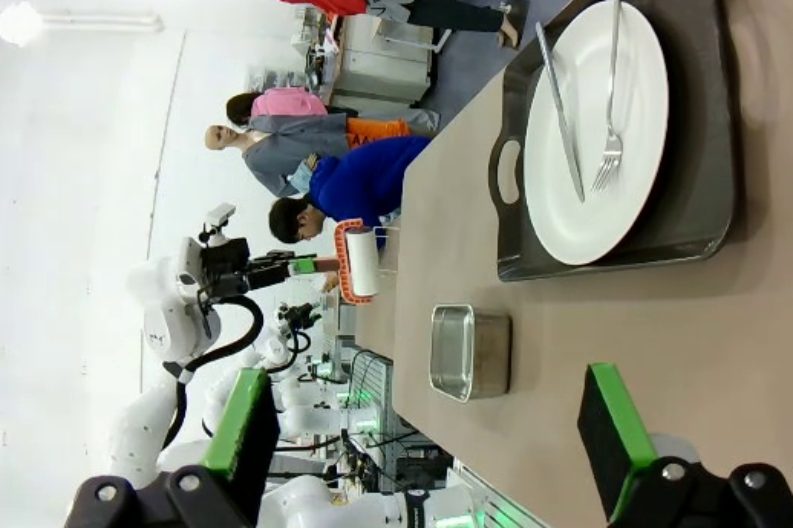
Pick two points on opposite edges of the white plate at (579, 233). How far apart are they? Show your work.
True size ≈ 21.1 cm
Edge pixels: (574, 263), (610, 46)
Size in the image = √((610 − 574)² + (263 − 46)²) = 220 px
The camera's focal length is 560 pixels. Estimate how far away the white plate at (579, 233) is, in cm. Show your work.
Distance from the camera = focal length × true size ÷ size in the image = 560 × 21.1 ÷ 220 = 53.7 cm
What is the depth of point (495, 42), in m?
3.360
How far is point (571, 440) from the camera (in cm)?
52.6
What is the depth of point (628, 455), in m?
0.101
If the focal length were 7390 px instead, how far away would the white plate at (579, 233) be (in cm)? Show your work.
Distance from the camera = focal length × true size ÷ size in the image = 7390 × 21.1 ÷ 220 = 708.8 cm
